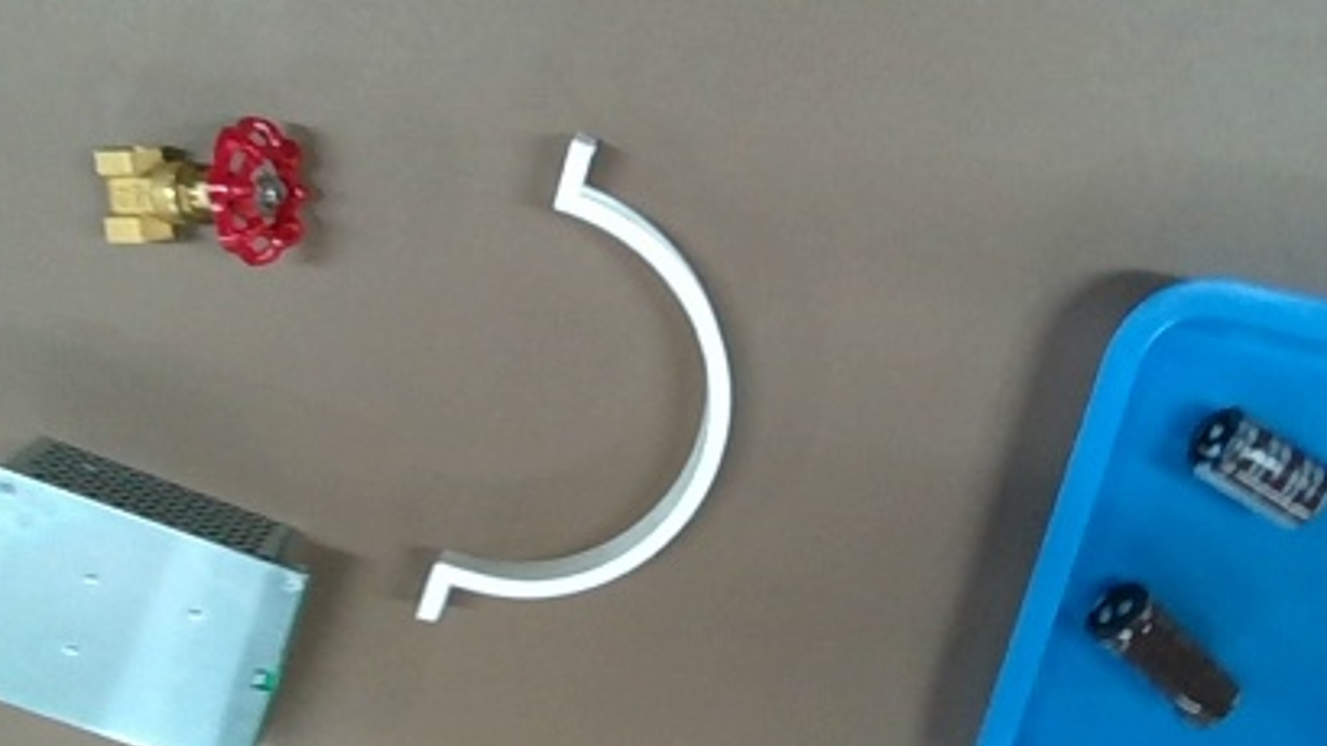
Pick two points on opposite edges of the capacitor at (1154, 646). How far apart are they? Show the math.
True size ≈ 6.8 cm
Edge pixels: (1103, 595), (1225, 717)
Size in pixels = √((1225 - 1103)² + (717 - 595)²) = 173 px
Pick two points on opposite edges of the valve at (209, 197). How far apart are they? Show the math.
True size ≈ 7.2 cm
Edge pixels: (108, 212), (304, 184)
Size in pixels = √((304 - 108)² + (212 - 184)²) = 198 px
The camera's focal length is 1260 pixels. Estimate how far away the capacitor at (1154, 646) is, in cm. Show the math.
Distance from the camera = focal length × true size / size in pixels = 1260 × 6.8 / 173 = 49.5 cm
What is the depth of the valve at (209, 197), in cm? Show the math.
Distance from the camera = focal length × true size / size in pixels = 1260 × 7.2 / 198 = 45.8 cm
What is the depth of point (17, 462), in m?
0.479
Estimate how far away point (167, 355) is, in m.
0.496
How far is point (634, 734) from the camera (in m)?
0.545
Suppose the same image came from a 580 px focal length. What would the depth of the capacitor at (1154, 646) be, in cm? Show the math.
Distance from the camera = focal length × true size / size in pixels = 580 × 6.8 / 173 = 22.8 cm
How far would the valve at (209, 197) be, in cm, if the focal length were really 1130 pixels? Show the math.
Distance from the camera = focal length × true size / size in pixels = 1130 × 7.2 / 198 = 41.1 cm
